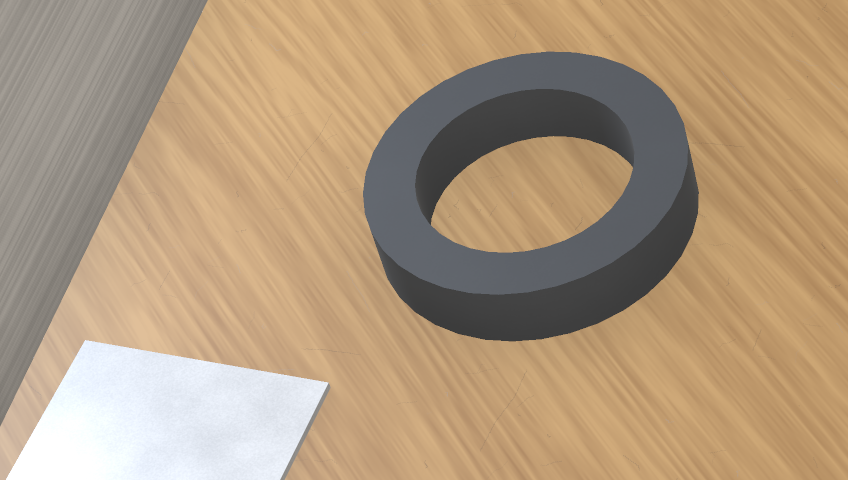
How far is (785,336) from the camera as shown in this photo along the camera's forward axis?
95.8cm

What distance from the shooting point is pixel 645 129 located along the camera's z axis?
39.42 inches

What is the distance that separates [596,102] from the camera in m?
1.02

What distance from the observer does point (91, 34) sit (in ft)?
3.43

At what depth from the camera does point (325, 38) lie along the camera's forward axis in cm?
110.4

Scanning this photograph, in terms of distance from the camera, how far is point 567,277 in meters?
0.96

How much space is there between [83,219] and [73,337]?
0.05 meters

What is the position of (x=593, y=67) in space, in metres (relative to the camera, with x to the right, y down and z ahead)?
(0.059, -0.060, 1.027)

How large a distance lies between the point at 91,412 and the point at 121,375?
0.057 feet

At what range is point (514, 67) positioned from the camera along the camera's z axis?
103.6 centimetres

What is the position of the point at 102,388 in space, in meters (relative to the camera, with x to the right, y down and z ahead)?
(-0.110, 0.051, 1.006)

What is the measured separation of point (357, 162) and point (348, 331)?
0.08 m

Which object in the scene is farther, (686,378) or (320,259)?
(320,259)

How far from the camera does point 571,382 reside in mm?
965

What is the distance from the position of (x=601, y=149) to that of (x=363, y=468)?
0.15m

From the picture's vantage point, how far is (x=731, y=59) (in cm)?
104.9

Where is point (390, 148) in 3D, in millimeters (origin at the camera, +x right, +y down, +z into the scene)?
(-12, -32, 1022)

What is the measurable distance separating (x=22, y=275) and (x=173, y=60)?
132 millimetres

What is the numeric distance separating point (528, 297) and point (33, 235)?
0.18 metres
